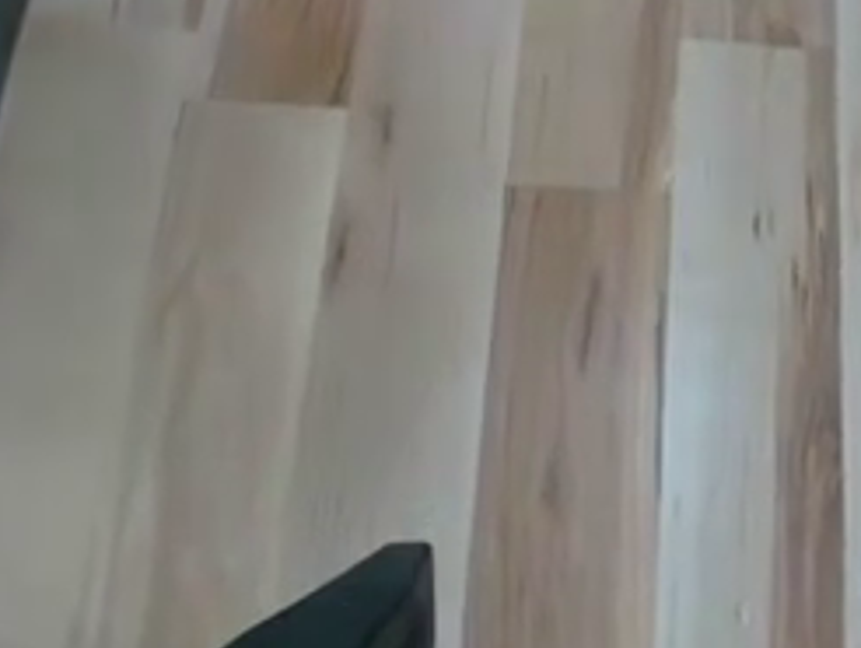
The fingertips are 156 millimetres off the table.
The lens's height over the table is 266 millimetres.
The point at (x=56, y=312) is 0 millimetres above the table.
